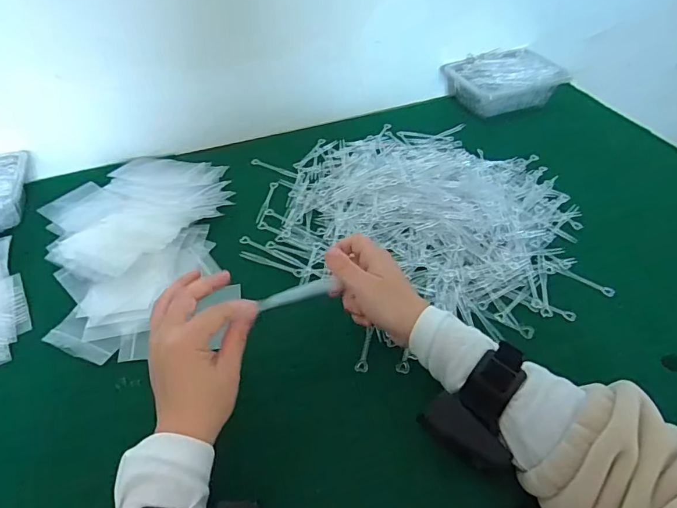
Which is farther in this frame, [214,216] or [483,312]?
[214,216]

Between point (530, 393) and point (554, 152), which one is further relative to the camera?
point (554, 152)

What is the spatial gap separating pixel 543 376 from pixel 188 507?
0.281 meters

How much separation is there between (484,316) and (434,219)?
13.9 centimetres

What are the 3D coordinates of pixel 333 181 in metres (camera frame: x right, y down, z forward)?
(-0.006, -0.100, 0.638)

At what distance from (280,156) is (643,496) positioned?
0.581m

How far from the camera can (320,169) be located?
666mm

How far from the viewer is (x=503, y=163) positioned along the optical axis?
648mm

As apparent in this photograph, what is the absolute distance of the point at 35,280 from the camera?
1.738 feet

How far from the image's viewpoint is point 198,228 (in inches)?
23.06

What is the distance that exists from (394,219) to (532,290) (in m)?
0.181

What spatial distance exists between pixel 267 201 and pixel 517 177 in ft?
1.120

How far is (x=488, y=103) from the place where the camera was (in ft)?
2.342

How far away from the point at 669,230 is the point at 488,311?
48.9 cm

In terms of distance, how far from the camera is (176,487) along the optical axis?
31.8 cm

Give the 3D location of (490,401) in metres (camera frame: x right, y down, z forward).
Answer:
(0.121, 0.117, 0.369)

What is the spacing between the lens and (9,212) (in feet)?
1.907

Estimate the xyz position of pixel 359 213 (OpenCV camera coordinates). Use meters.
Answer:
(0.027, -0.052, 0.590)

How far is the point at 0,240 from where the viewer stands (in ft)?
1.890

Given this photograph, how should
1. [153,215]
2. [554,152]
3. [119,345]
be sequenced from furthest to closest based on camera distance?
1. [554,152]
2. [153,215]
3. [119,345]

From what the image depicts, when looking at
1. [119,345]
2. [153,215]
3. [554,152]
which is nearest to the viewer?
[119,345]

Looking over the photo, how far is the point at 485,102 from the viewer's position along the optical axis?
0.712 m

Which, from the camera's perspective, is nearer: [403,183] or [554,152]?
[403,183]
